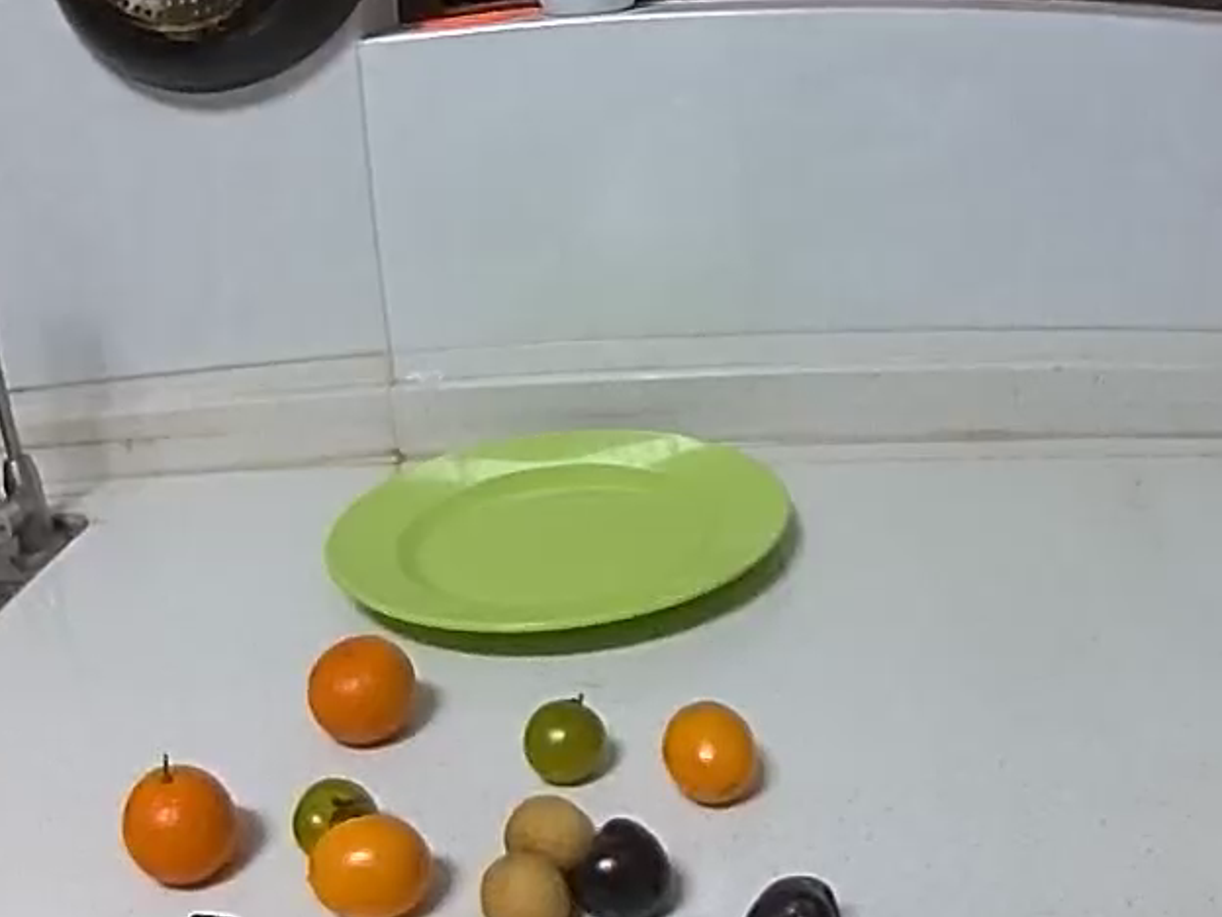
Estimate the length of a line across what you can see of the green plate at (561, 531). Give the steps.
Actual size ≈ 21.6 cm
Edge pixels: (323, 561), (796, 521)
Size in the image = sqrt((796 - 323)^2 + (561 - 521)^2) = 475 px
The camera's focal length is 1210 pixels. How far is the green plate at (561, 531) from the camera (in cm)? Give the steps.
Distance = focal length * actual size / size in the image = 1210 * 21.6 / 475 = 55.0 cm
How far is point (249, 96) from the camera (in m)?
0.602
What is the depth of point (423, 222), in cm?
64.1
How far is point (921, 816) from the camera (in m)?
0.385
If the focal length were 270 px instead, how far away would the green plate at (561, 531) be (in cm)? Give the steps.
Distance = focal length * actual size / size in the image = 270 * 21.6 / 475 = 12.3 cm
